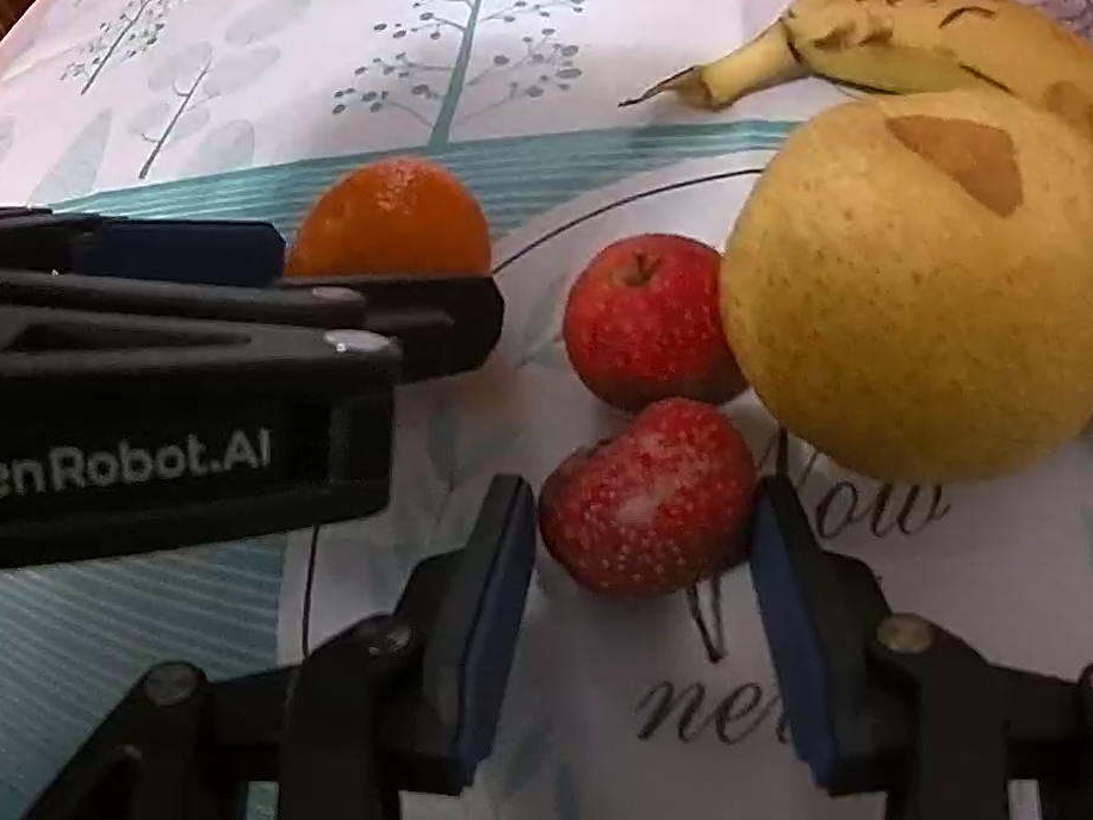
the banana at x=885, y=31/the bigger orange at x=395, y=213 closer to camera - the bigger orange
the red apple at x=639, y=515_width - 3.4 cm
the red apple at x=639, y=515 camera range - 10.1 cm
